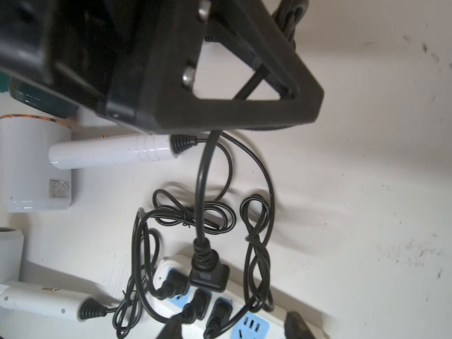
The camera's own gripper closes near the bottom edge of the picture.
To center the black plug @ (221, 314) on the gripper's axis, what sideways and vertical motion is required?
left: 1.0 centimeters, then down: 11.6 centimeters
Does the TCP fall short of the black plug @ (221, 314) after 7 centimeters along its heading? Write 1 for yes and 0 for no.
1
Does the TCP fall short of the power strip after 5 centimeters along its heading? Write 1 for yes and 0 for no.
1
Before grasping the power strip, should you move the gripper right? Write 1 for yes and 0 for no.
1
